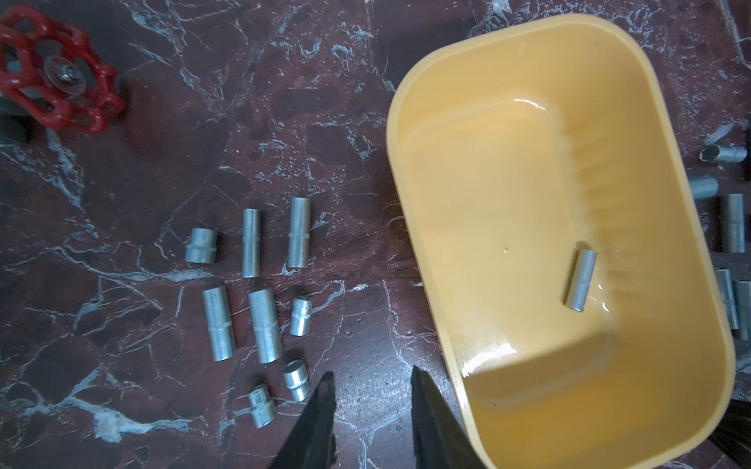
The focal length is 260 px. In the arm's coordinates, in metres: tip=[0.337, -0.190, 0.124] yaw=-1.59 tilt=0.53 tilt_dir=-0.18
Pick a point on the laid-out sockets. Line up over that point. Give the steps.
Laid-out sockets: pixel (265, 322)
Where the gripper would land: (361, 311)
Error right in the picture ≈ -0.068 m
Error up in the picture ≈ -0.002 m
Picture right, in the arm's axes = (cos(yaw), sin(yaw)) = (cos(-1.59), sin(-1.59)) = (-0.019, -1.000)
Picture up, in the arm's axes = (-sin(yaw), cos(yaw)) = (1.000, -0.019)
Move = error right · picture right + error up · picture up = -0.068 · (-0.019, -1.000) + (-0.002) · (1.000, -0.019) = (-0.001, 0.068) m
Target = tip + move = (0.337, -0.190) + (-0.001, 0.068) = (0.336, -0.122) m
Distance to move = √((-0.001)² + 0.068²) = 0.068 m
Lined up already (within 0.02 m)? 0.068 ≥ 0.02, so no
